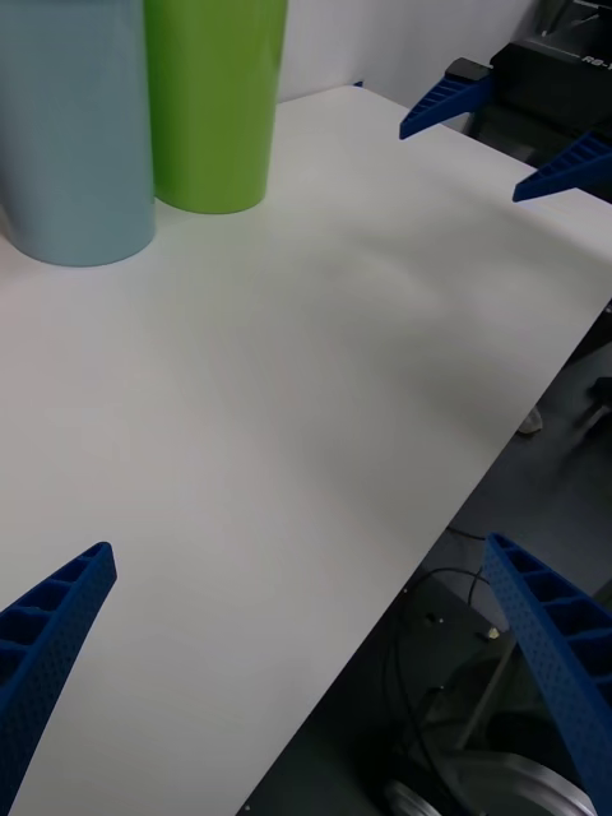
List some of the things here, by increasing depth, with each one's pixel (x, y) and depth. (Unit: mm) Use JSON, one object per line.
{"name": "light blue cup", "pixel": [77, 179], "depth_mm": 429}
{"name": "green cup", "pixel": [214, 65], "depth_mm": 468}

